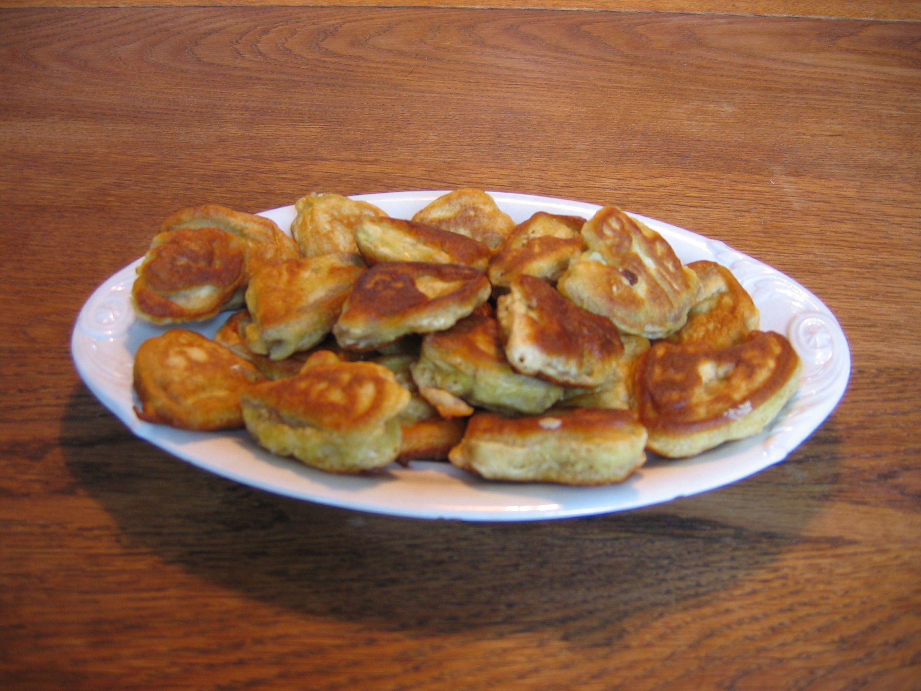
**Estimate depth: the white oval plate. I need it in mm.**
389

**how long the white oval plate in real life
I need it in mm.**
329

**I'd like to know the distance between the pile of fritters at pixel (455,341) and the white oval plate at pixel (452,483). I need it in mm.**
66

